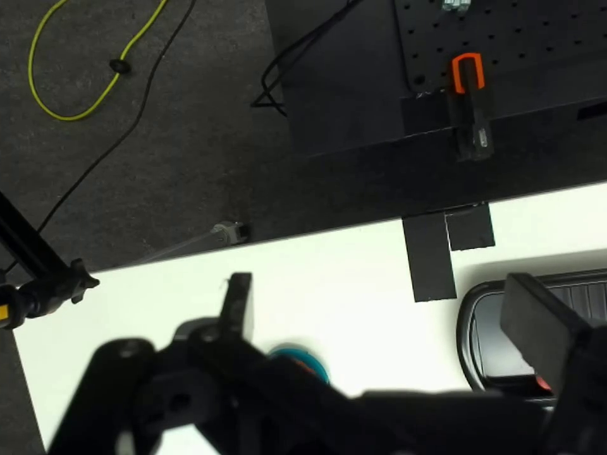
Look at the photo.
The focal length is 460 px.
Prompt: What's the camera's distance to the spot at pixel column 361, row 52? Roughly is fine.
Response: Roughly 54 cm.

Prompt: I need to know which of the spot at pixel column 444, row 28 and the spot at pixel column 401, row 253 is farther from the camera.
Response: Farther: the spot at pixel column 401, row 253

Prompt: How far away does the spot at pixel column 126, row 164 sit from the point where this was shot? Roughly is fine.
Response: Depth: 163 cm.

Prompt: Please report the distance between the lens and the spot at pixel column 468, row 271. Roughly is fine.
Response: 57 cm, roughly.

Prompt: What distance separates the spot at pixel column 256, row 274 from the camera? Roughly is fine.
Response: Somewhere near 63 cm.

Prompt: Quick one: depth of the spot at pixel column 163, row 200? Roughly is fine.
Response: Its depth is about 162 cm.

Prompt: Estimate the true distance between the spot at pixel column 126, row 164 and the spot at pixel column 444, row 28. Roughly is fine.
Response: I'd say 137 cm.

